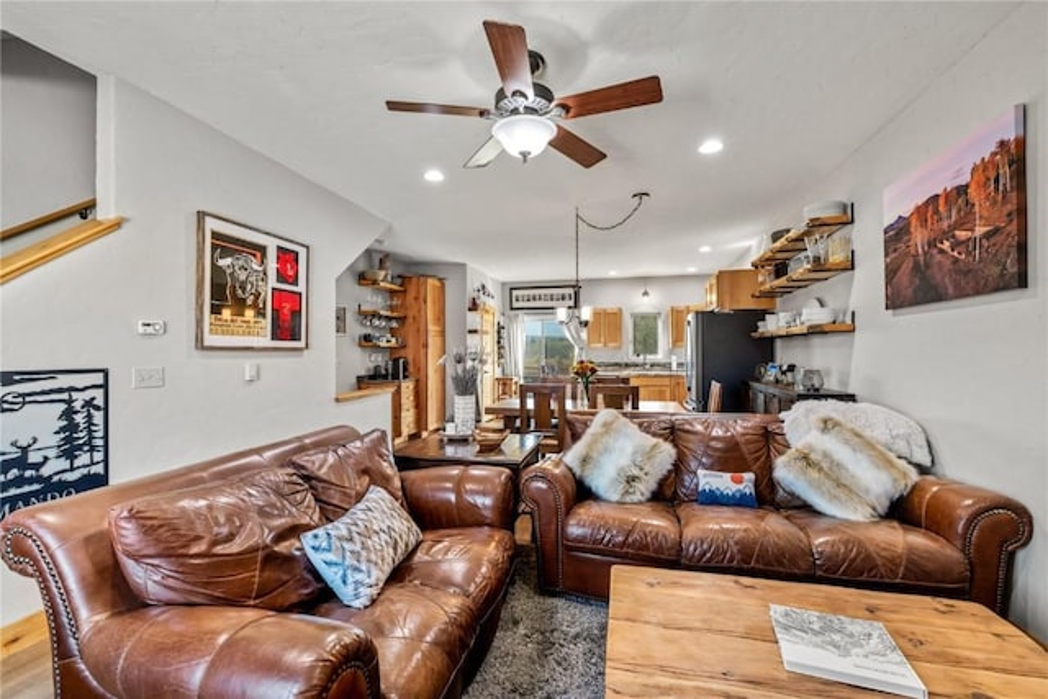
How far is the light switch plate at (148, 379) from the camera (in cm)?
246.5
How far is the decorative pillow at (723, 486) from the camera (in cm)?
257.4
